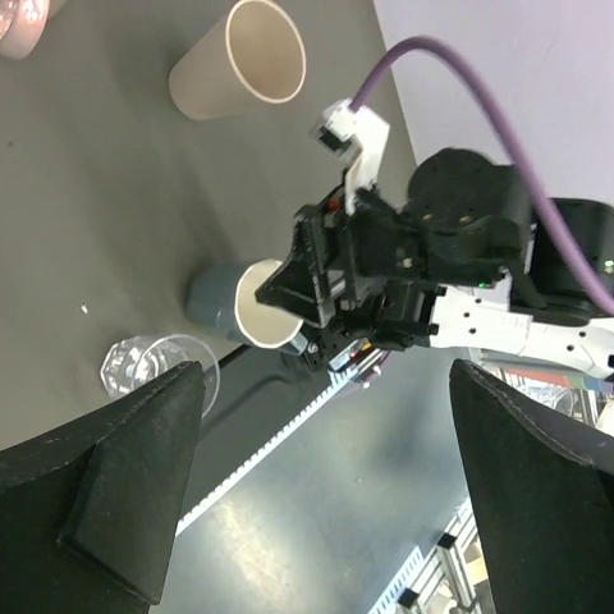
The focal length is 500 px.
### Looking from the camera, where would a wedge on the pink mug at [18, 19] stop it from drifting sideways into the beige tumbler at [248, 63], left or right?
right

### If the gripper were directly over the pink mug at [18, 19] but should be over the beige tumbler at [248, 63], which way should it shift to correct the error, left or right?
right

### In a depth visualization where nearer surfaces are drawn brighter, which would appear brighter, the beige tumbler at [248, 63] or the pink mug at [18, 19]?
the pink mug

